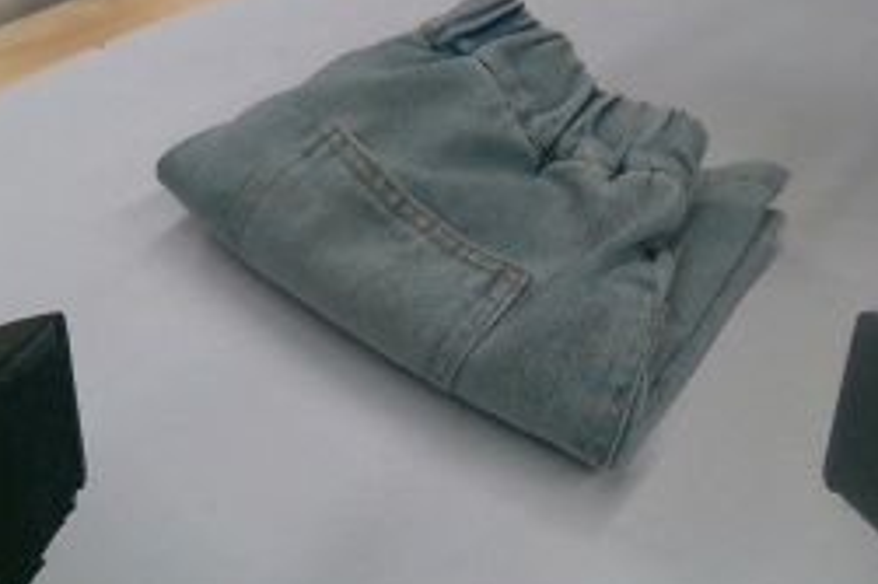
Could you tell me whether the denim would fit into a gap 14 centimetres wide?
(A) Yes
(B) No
B
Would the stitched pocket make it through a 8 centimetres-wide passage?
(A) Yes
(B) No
A
